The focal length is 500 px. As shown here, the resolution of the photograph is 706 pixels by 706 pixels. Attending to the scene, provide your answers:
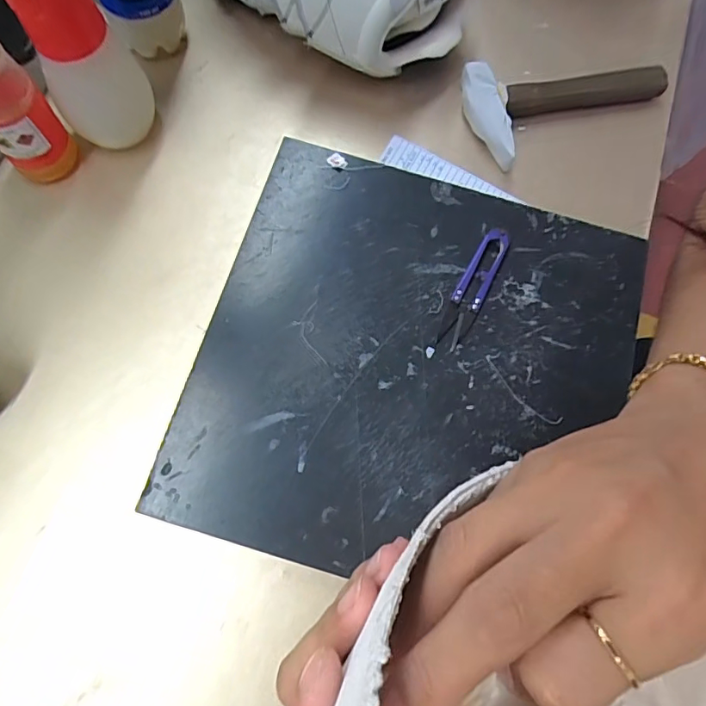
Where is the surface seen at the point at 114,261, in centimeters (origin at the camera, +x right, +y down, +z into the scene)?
(-19.0, -7.3, 40.0)

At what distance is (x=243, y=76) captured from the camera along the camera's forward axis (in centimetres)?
44.8

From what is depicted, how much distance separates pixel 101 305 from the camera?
38.6 cm

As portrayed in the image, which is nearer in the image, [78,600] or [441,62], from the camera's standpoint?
[78,600]

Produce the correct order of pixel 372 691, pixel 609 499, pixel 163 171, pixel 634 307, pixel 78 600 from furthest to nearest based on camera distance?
pixel 163 171 → pixel 634 307 → pixel 78 600 → pixel 609 499 → pixel 372 691

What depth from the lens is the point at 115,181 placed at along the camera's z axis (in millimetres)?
417

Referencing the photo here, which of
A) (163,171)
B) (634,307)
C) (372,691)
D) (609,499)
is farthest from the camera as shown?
(163,171)

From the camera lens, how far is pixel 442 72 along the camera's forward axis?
440 mm

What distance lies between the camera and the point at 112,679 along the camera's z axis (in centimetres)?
31.5

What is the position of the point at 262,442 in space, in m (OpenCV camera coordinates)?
(-0.061, 0.060, 0.337)

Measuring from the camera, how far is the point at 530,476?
0.163 m

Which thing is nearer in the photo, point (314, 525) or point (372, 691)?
point (372, 691)

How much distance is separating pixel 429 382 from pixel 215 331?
15.7 centimetres

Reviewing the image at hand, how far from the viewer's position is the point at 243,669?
1.054 feet

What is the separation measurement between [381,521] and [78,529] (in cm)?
20.1

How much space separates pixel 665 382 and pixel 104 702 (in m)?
0.363

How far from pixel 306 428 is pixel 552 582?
0.229 m

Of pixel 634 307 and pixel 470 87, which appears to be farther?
pixel 470 87

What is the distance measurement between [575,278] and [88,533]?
39.2cm

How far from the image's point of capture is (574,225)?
0.397 metres

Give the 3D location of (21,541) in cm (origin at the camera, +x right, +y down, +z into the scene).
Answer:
(-22.1, 12.5, 33.4)

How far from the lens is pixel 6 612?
323mm

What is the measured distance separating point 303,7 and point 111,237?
0.232 meters
